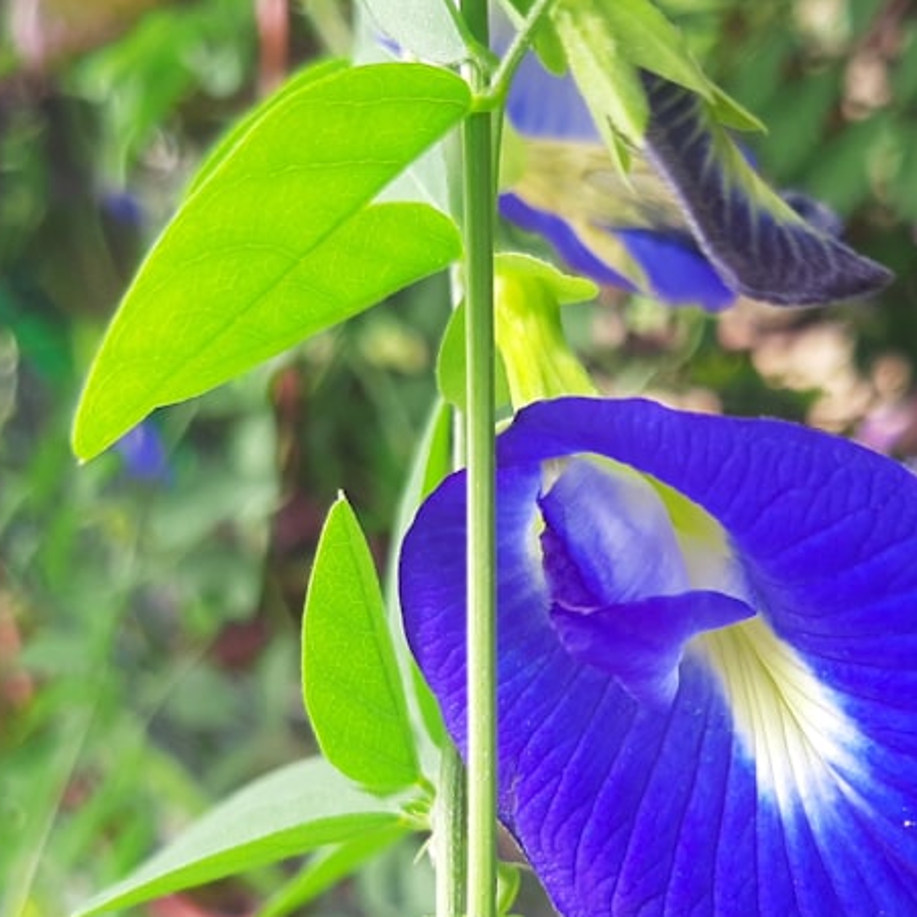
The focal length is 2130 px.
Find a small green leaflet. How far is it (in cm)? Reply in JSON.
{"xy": [276, 239], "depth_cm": 12.0}
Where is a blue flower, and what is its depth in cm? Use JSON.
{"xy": [781, 718], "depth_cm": 12.8}
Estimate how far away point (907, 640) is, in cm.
11.9
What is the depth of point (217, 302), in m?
0.120
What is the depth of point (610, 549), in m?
0.126
